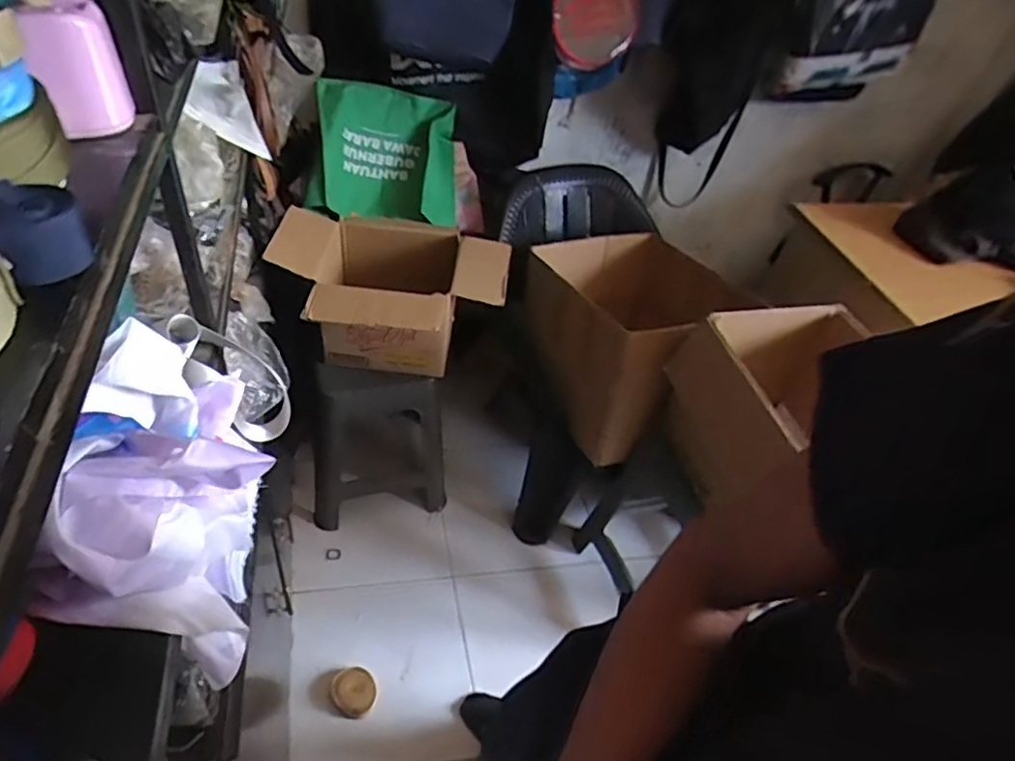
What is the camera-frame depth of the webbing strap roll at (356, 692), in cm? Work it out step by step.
Edge pixels: (353, 666), (352, 719)
Real span across the view ≈ 11.5 cm
Apparent span = √((353 − 352)² + (719 − 666)²) = 53 px
Focal length ≈ 610 px
Depth = focal length × real span / apparent span = 610 × 11.5 / 53 = 132.4 cm
